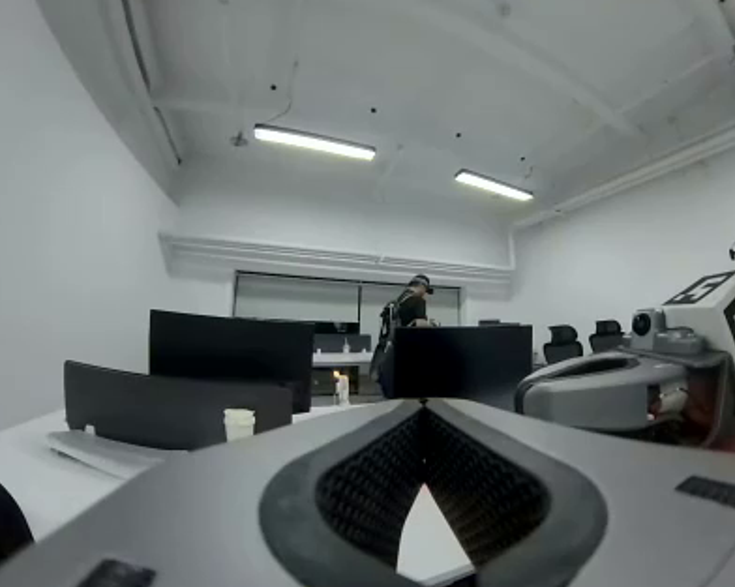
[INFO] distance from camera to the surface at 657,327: 0.154 metres
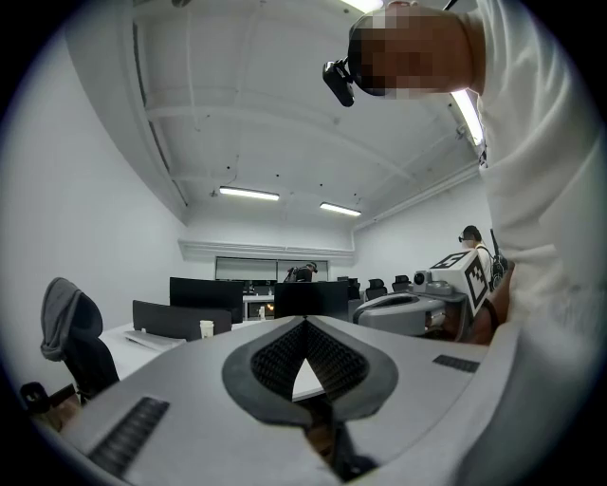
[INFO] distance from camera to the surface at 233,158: 2.487 metres
